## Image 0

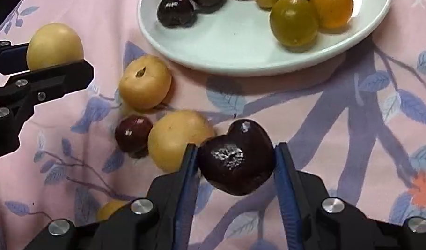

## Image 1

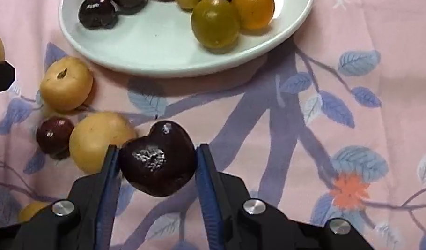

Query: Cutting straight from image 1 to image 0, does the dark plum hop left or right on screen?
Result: Right
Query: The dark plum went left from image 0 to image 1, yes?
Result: Yes
